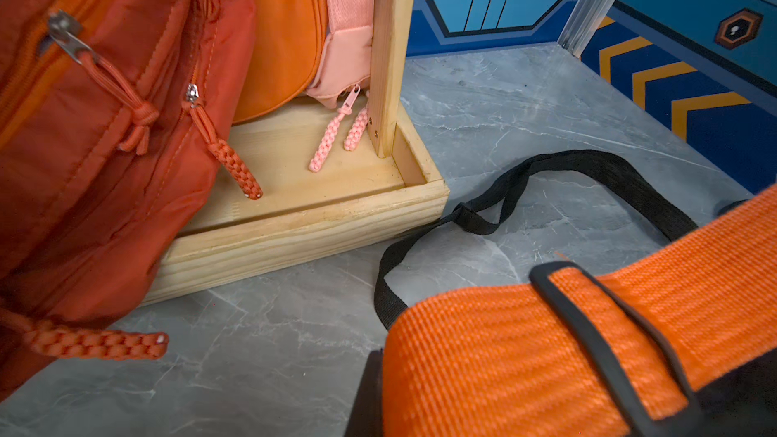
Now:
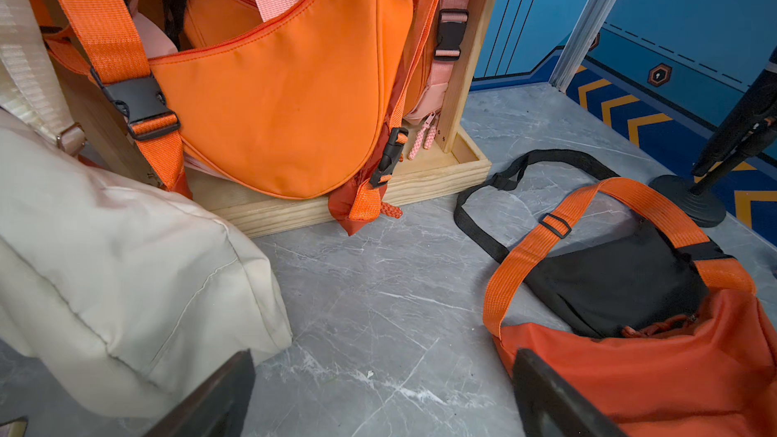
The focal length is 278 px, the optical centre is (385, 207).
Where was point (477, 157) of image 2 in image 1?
[425, 176]
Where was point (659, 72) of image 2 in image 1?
[738, 25]
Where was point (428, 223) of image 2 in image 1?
[316, 314]
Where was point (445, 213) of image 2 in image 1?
[358, 287]
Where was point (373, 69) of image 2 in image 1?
out of view
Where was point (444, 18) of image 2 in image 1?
out of view
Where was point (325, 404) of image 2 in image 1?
out of view
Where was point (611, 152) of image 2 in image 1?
[653, 155]
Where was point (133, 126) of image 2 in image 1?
out of view
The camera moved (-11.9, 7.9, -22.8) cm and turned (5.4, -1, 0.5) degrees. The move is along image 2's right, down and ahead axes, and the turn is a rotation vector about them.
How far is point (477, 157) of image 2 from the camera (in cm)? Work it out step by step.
Same point in image 1: (425, 176)
Lens distortion: small
Corrected for the turn = (425, 176) rotated by (-5.4, 1, -0.5) degrees = (430, 202)
Shift in x = 430 - 477 = -47 px
Pixels from centre = 430 - 385 = 45 px
Depth = (focal length * move right - pixels from centre * move ahead) / shift = (278 * (-11.9) - 45 * (-22.8)) / (-47) = (-3308.2 - (-1026)) / (-47) = -2282.2 / (-47) = 48.6 cm
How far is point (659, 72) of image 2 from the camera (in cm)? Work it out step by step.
Same point in image 1: (738, 25)
Lens distortion: small, but non-square pixels can throw off triangulation
Depth ~ 63.8 cm
